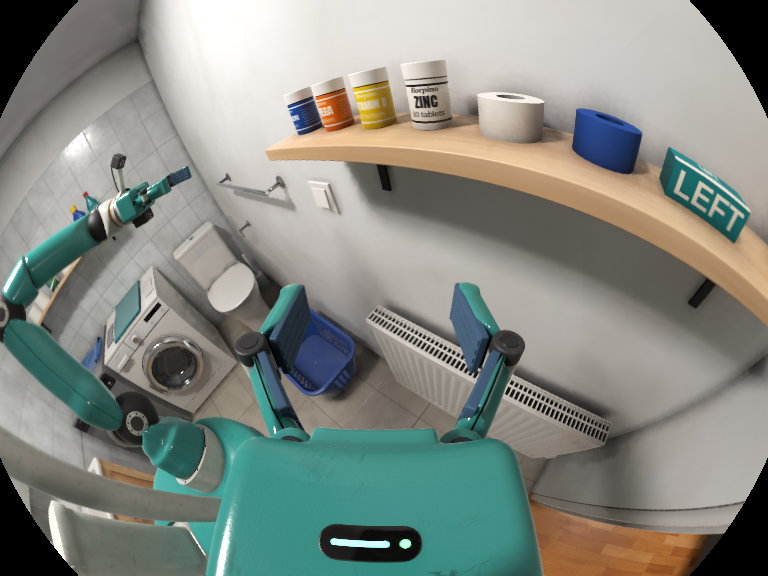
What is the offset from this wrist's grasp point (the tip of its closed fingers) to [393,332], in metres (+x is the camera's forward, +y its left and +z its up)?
(0.611, -0.031, -0.122)

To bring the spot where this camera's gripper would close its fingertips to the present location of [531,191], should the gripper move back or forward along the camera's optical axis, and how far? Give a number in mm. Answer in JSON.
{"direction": "forward", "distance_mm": 18}

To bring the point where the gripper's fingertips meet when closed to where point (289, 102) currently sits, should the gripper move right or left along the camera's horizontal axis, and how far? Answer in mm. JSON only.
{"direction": "left", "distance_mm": 142}

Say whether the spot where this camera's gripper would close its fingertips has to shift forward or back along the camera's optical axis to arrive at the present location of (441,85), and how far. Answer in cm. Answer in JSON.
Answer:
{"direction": "forward", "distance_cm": 4.8}

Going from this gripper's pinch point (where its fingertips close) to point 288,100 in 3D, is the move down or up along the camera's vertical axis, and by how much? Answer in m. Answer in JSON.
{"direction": "up", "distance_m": 0.296}

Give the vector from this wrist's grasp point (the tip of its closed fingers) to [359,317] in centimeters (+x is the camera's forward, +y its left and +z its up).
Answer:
(104.2, 11.3, -12.8)

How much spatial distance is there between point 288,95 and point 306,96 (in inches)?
1.10

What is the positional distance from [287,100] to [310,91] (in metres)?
0.038

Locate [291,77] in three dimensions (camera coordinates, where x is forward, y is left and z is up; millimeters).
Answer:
(353, 182, 415)

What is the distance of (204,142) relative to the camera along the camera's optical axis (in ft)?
2.930

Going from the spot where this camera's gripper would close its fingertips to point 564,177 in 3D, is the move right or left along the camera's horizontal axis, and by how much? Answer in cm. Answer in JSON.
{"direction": "right", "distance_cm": 12.5}

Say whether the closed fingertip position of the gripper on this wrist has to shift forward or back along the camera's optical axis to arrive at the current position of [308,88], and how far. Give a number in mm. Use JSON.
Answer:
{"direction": "forward", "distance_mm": 154}

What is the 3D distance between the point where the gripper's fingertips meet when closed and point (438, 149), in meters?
0.141

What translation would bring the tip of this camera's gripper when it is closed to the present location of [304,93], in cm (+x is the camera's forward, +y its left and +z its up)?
(15.3, 11.7, 30.4)

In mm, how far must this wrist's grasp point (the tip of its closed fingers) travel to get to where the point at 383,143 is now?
170

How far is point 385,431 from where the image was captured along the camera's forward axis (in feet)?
0.186

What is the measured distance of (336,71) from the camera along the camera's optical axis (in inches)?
11.85

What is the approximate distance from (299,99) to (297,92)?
12mm

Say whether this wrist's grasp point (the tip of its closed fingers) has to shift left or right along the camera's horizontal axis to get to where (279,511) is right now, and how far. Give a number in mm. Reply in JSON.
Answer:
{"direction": "left", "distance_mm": 19}

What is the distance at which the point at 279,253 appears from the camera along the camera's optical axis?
132.0 cm
